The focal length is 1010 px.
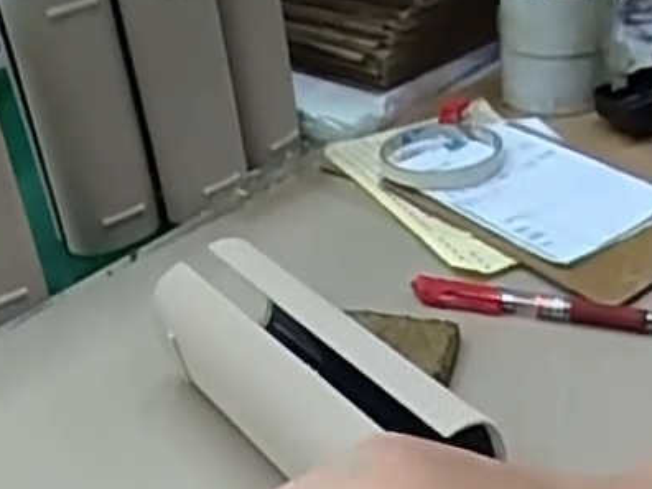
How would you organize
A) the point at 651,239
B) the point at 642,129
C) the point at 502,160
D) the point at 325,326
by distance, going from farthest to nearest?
the point at 642,129 > the point at 502,160 > the point at 651,239 > the point at 325,326

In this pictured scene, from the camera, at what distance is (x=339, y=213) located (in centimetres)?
63.5

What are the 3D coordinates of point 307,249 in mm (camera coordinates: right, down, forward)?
(-11, 3, 615)

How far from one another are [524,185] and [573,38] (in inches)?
6.45

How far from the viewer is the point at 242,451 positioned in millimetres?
454

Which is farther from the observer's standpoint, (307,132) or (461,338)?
(307,132)

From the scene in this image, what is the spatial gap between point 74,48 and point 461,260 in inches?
10.09

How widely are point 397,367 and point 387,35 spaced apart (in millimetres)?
373

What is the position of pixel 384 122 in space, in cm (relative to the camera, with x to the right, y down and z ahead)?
(4.3, -8.9, 73.4)

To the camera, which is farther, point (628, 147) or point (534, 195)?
point (628, 147)

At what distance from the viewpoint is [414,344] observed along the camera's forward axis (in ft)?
1.700

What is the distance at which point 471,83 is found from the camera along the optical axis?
2.591 feet

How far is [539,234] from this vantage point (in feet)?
1.904

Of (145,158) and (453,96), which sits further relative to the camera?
(453,96)

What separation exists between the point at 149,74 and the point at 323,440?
0.311m

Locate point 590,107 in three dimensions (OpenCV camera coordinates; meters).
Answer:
(0.188, -0.097, 0.719)

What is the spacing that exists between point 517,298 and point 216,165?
9.34 inches

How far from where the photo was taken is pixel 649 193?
2.011 ft

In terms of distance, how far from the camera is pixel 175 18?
2.023ft

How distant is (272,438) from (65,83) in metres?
0.278

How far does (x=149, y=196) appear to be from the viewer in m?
0.665

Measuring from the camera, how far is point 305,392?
41.5 centimetres

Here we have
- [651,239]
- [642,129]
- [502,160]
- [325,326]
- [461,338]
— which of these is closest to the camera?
[325,326]
